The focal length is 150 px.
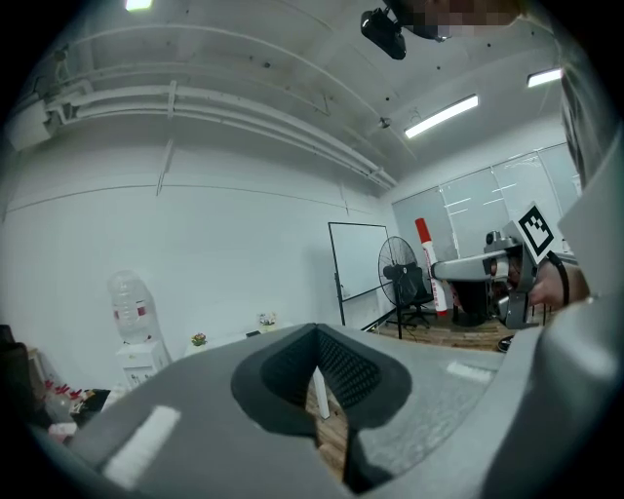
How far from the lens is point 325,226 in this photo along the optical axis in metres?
1.935

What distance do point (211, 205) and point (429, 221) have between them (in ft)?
10.854

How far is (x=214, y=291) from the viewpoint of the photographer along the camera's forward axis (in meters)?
1.077

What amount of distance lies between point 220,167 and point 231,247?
2.831 feet

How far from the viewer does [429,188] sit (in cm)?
224.1

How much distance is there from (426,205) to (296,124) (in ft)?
8.512

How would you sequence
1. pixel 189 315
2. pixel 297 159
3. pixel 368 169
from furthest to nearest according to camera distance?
1. pixel 368 169
2. pixel 297 159
3. pixel 189 315

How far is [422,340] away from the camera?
4.770 ft

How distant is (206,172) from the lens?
116.2 cm

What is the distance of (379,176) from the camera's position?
2.465 metres

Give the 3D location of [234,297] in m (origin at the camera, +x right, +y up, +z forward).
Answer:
(-0.683, -0.416, 1.163)

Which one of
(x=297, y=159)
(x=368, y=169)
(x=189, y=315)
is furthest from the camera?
(x=368, y=169)

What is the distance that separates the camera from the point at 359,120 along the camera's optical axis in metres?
2.085

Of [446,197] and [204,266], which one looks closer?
[204,266]

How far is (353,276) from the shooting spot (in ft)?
5.261

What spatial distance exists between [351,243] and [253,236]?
1076 mm

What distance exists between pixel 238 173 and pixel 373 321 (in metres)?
2.830

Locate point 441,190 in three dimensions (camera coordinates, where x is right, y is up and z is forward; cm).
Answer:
(235.3, 109.8, 208.1)

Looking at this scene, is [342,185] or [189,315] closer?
[189,315]

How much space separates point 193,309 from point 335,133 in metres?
3.207

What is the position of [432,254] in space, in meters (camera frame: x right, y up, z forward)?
(0.176, -0.007, 0.182)

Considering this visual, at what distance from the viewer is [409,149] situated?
192.2 cm

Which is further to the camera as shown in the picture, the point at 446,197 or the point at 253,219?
the point at 446,197
